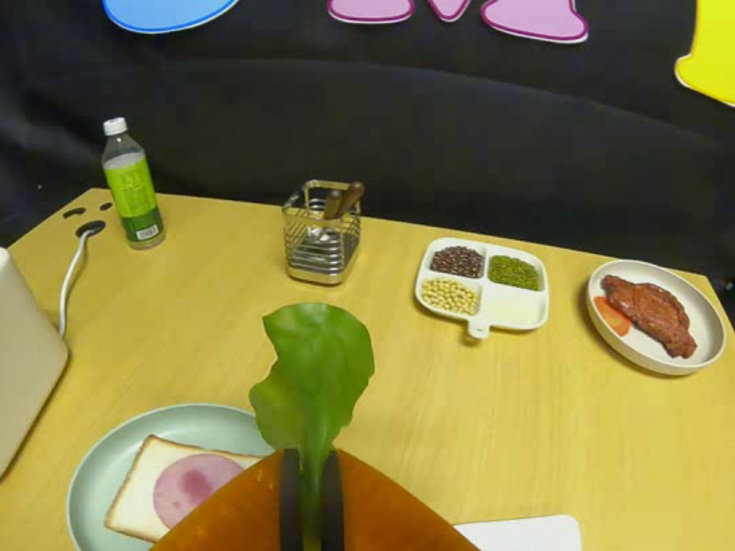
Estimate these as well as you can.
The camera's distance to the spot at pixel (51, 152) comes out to 77 cm.
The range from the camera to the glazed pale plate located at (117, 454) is 29 cm.
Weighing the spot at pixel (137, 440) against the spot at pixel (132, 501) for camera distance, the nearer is the spot at pixel (132, 501).
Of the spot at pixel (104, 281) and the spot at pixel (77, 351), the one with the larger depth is the spot at pixel (104, 281).
